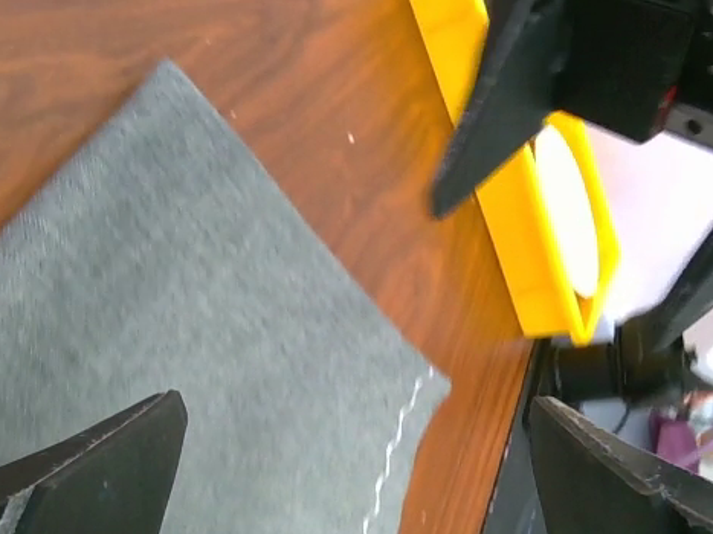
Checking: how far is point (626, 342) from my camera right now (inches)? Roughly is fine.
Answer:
Maybe 22in.
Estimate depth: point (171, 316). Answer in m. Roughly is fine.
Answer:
Approximately 0.25m.
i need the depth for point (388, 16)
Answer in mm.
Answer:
The depth is 490mm.
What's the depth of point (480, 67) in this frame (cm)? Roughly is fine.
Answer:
Roughly 19cm.
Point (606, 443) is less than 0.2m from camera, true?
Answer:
Yes
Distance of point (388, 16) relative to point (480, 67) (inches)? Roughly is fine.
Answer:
Around 13in.
